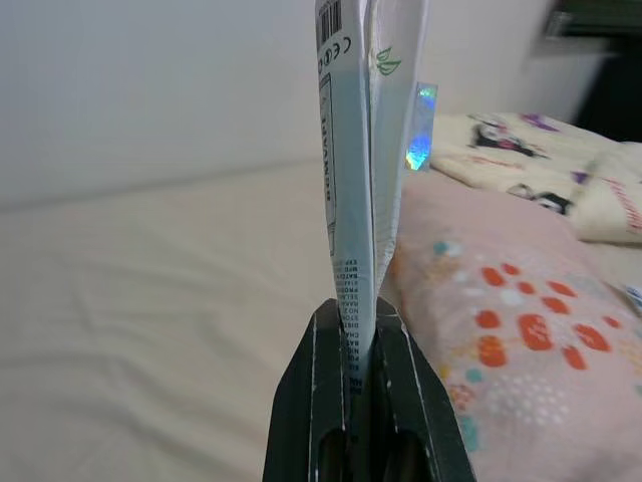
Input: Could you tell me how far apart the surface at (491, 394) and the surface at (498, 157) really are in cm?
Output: Around 83.7 centimetres
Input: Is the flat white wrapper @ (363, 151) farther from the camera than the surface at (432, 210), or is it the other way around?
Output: The surface at (432, 210)
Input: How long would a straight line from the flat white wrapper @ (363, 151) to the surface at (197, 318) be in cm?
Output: Around 53.8 centimetres
